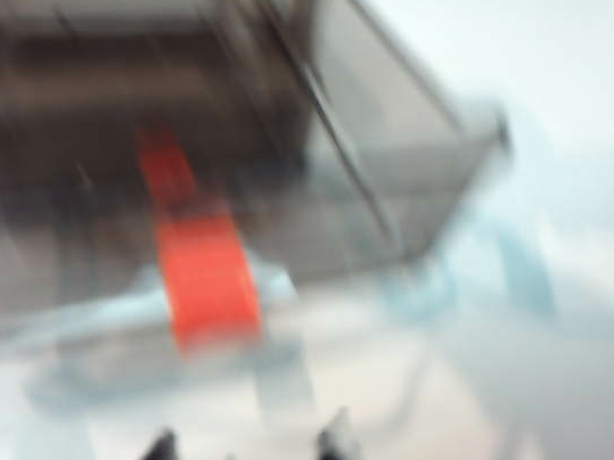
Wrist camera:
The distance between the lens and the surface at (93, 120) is 18.3 centimetres.
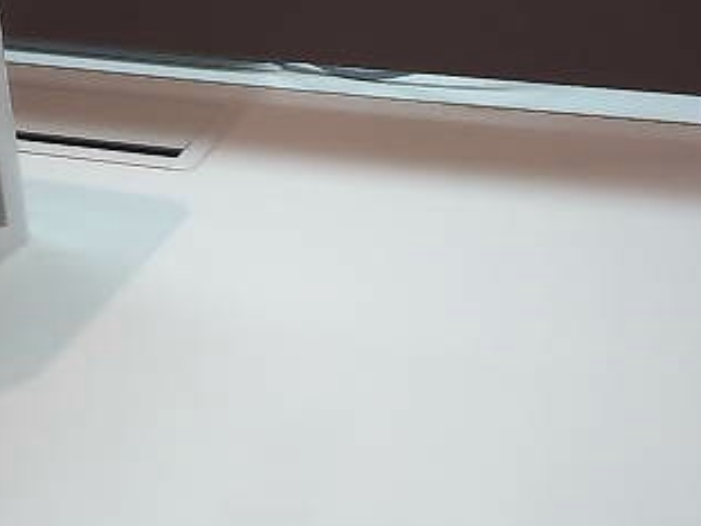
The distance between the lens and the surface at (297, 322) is 44.6 centimetres.
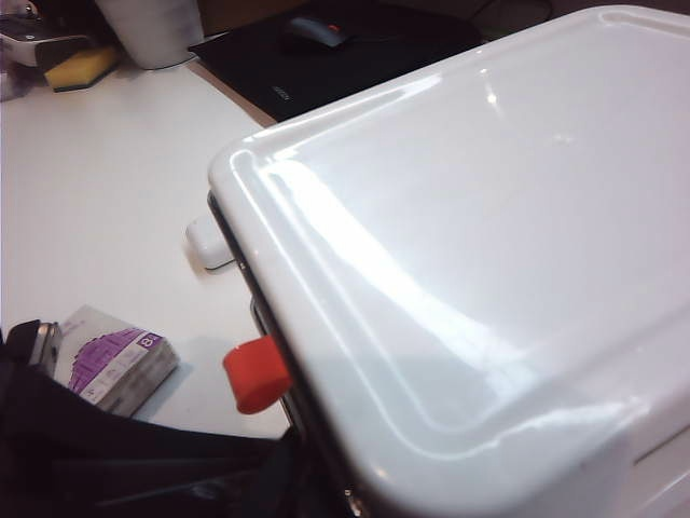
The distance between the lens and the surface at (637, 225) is 10.5 centimetres.
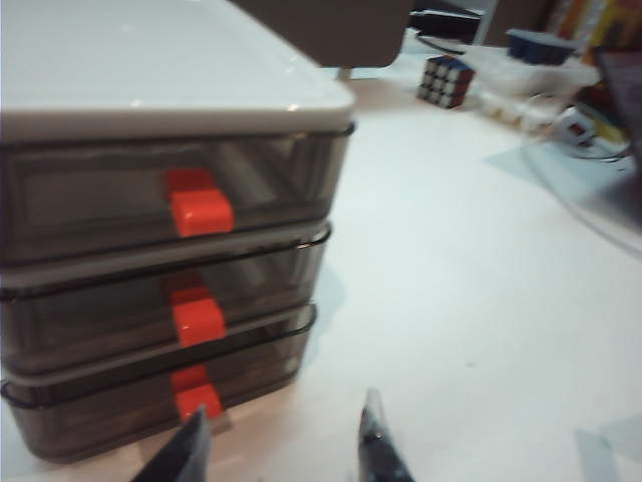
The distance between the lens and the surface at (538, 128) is 66.4 centimetres.
